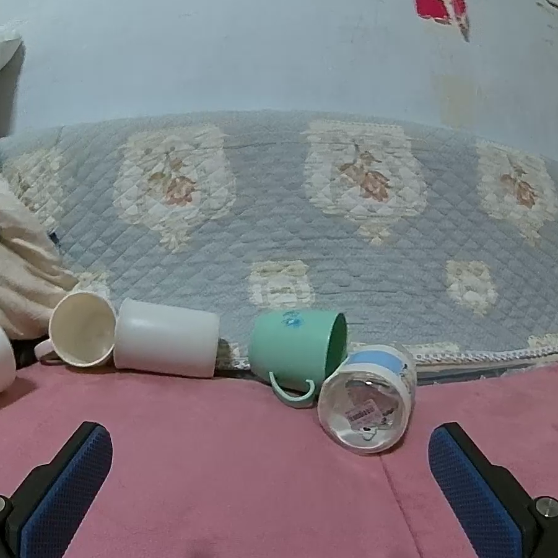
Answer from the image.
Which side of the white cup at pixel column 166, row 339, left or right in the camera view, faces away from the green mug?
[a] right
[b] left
[b]
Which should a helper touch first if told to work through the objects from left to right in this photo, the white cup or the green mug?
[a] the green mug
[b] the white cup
[b]
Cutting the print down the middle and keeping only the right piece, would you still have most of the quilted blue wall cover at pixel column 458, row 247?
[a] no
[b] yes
[b]
